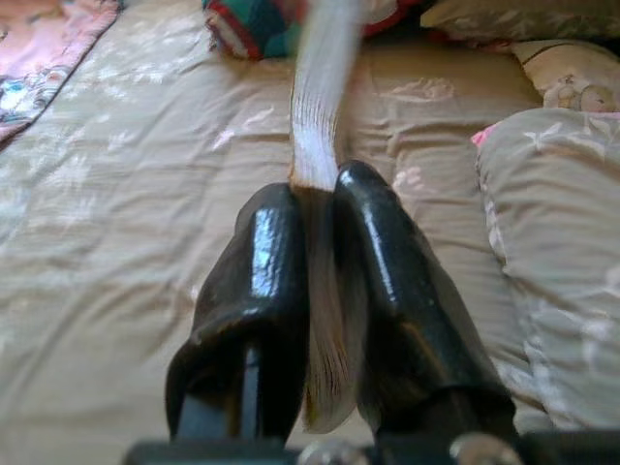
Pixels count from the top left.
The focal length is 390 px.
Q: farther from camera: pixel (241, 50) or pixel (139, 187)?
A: pixel (241, 50)
